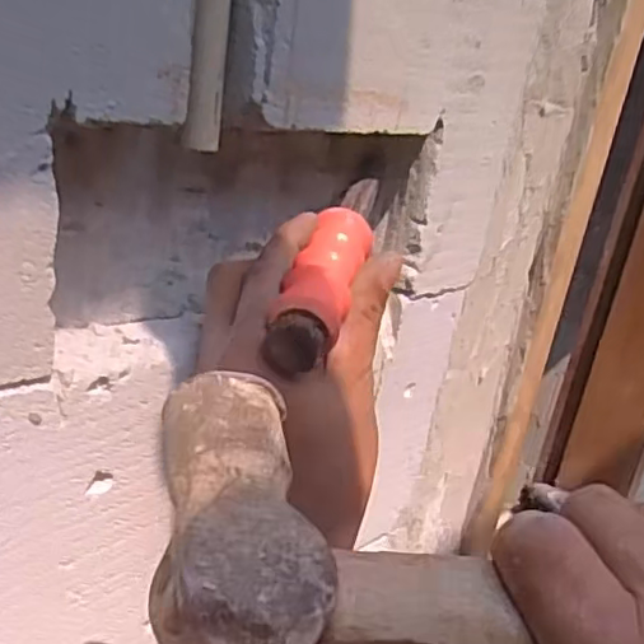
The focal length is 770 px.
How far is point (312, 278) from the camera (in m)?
0.355
